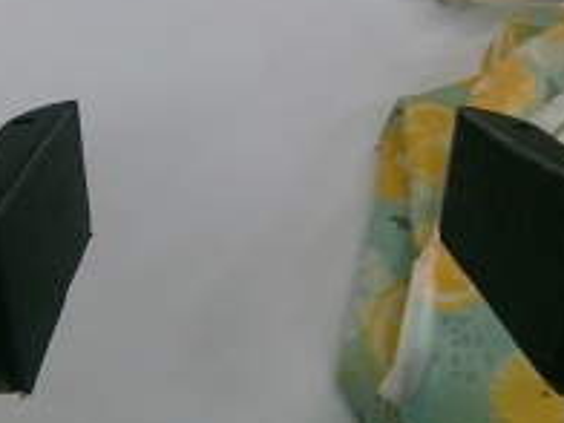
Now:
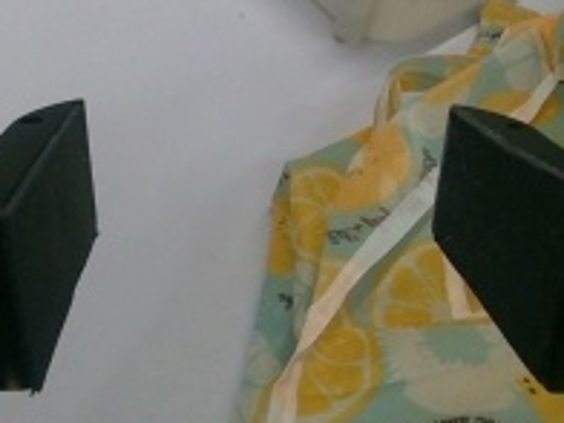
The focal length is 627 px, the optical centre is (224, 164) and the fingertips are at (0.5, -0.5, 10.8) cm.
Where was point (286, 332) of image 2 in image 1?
[401, 246]
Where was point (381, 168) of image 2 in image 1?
[506, 92]
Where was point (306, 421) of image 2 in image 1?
[445, 297]
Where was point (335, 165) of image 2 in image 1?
[445, 102]
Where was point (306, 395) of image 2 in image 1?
[441, 277]
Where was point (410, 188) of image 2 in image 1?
[534, 111]
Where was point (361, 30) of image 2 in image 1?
out of view
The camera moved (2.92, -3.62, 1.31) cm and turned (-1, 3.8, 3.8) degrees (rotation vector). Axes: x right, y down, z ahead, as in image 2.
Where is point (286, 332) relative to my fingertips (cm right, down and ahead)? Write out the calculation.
Same point in image 1: (401, 246)
Lens distortion: small
Corrected for the turn = (401, 246) rotated by (1, -3.8, -3.8) degrees = (361, 223)
Shift in y = 223 - 332 = -109 px
Pixels from centre = 223 - 164 = 59 px
Depth = (focal length × move down - pixels from centre × move ahead) / shift = (627 × (-3.62) - 59 × 1.31) / (-109) = (-2269.74 - 77.29) / (-109) = -2347.03 / (-109) = 21.5 cm
Right of the camera = (x - centre x) × depth / focal length = (286 - 224) × 21.5 / 627 = 2.1 cm
Down from the camera = (y - centre y) × depth / focal length = (332 - 164) × 21.5 / 627 = 5.8 cm
From the fingertips = (right, down, depth) - fingertips = (2.1, 5.8, 21.5) - (0.5, -0.5, 10.8) = (1.6, 6.3, 10.7) cm
Is that point where the fingertips would close? no
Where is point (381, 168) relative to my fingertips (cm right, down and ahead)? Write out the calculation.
Same point in image 1: (506, 92)
Lens distortion: small
Corrected for the turn = (506, 92) rotated by (1, -3.8, -3.8) degrees = (452, 66)
Shift in y = 66 - 168 = -102 px
Pixels from centre = 66 - 164 = -98 px
Depth = (focal length × move down - pixels from centre × move ahead) / shift = (627 × (-3.62) - (-98) × 1.31) / (-102) = (-2269.74 - (-128.38)) / (-102) = -2141.36 / (-102) = 21.0 cm
Right of the camera = (x - centre x) × depth / focal length = (381 - 224) × 21.0 / 627 = 5.3 cm
Down from the camera = (y - centre y) × depth / focal length = (168 - 164) × 21.0 / 627 = 0.1 cm
From the fingertips = (right, down, depth) - fingertips = (5.3, 0.1, 21.0) - (0.5, -0.5, 10.8) = (4.8, 0.6, 10.2) cm
Is that point where the fingertips would close? no
